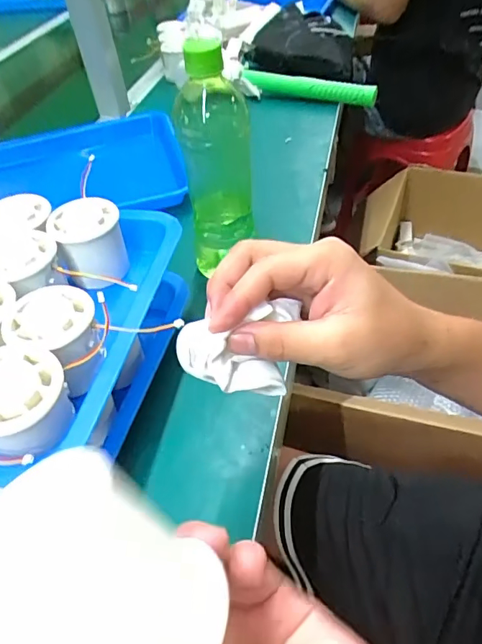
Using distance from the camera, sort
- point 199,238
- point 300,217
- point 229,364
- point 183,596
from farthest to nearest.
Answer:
1. point 300,217
2. point 199,238
3. point 229,364
4. point 183,596

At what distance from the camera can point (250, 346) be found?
0.260 meters

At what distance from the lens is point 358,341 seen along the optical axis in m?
0.253

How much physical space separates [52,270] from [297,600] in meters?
0.279

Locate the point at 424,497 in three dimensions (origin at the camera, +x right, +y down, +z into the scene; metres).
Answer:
(0.198, 0.189, 0.518)

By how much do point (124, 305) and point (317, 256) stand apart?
205mm

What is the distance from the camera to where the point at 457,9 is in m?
1.111

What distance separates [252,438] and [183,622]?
9.75 inches

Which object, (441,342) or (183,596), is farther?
(441,342)

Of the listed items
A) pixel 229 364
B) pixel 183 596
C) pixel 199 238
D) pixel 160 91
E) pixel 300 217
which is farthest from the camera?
pixel 160 91

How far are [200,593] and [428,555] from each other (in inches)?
17.61

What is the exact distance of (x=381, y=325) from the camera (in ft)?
0.851

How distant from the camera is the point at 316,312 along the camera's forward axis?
0.266 meters

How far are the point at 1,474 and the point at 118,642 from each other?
169 millimetres

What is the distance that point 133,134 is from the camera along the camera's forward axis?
0.717 m

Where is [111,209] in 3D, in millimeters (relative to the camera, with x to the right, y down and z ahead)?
(-105, -91, 393)

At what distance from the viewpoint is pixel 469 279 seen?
3.026 ft

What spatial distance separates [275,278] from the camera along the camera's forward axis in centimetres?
25.5

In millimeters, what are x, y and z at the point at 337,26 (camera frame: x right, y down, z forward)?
(188, -574, 936)

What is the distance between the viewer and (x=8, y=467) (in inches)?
10.25

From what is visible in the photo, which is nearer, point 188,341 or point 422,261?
point 188,341

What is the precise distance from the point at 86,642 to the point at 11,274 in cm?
28.1

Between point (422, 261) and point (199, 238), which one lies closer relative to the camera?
point (199, 238)
